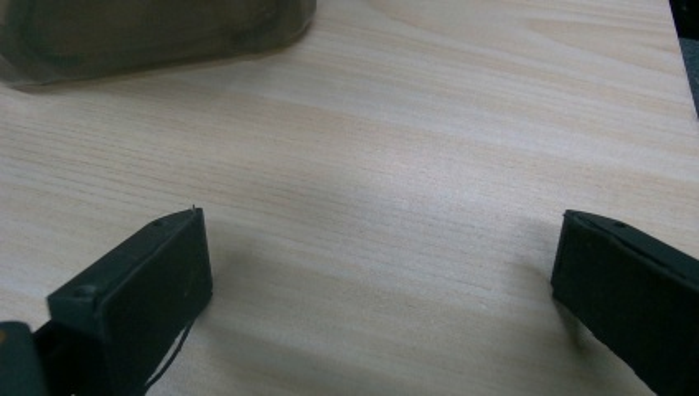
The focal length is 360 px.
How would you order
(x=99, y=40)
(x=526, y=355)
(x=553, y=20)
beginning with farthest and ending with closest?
(x=553, y=20) > (x=99, y=40) > (x=526, y=355)

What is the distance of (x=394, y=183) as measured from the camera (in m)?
0.113

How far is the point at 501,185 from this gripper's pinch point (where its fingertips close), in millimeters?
42

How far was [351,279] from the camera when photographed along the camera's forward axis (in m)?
0.100

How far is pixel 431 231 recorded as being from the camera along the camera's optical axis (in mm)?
107

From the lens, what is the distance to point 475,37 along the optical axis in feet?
0.471

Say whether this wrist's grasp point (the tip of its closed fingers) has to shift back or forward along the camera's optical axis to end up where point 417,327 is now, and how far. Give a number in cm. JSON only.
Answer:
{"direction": "back", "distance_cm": 1.8}

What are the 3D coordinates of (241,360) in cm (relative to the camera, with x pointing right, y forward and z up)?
(-2.7, 9.0, -4.1)

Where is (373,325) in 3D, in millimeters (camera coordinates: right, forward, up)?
(7, 95, -34)

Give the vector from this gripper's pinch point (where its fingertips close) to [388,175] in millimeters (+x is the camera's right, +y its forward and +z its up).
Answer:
(4, 2, 16)

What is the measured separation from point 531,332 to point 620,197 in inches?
2.18

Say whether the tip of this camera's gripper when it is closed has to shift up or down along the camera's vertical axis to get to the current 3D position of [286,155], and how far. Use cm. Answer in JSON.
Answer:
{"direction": "up", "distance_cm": 2.2}

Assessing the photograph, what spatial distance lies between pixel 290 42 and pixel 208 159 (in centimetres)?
6.0

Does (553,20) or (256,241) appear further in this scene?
(553,20)

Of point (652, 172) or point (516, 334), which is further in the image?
point (652, 172)

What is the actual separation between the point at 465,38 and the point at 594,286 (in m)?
0.107

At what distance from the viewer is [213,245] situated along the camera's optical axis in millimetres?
104

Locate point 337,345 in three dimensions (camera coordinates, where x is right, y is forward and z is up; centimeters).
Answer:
(-0.3, 9.2, -3.8)

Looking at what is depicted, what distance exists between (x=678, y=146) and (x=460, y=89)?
7.5 centimetres

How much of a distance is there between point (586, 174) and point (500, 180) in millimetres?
29

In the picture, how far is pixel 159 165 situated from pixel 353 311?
0.254 feet

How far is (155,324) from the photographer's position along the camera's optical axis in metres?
0.065

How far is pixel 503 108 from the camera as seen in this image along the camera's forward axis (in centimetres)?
12.8

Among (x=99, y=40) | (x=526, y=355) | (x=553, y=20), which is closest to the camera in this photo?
(x=526, y=355)

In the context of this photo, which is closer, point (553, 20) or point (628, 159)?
point (628, 159)

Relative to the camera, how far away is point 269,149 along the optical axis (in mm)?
119

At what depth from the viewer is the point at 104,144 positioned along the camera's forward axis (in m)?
0.119
